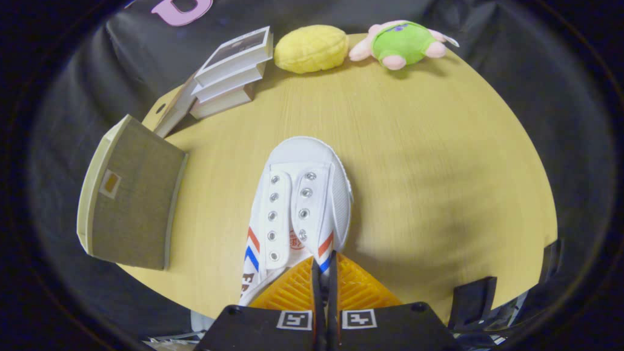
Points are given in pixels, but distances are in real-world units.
pixel (462, 153) / pixel (318, 101) distance: 25cm
measured depth of pixel (303, 168): 16cm
pixel (318, 101) distance from lens: 33cm
range pixel (318, 273) to pixel (325, 112): 28cm
pixel (312, 79) distance from viewpoint: 36cm
